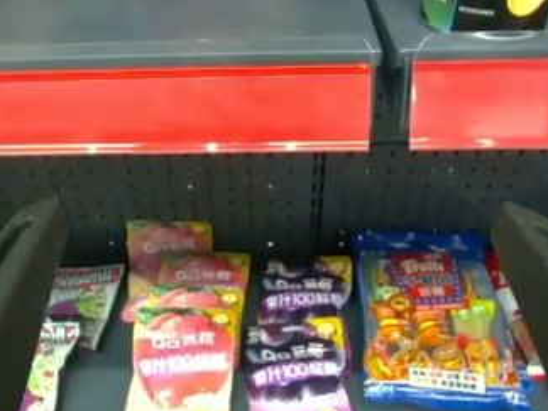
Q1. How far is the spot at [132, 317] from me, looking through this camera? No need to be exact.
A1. ~633 millimeters

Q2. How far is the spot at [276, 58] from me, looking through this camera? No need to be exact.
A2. ~257 millimeters

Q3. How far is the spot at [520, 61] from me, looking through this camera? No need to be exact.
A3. ~249 millimeters

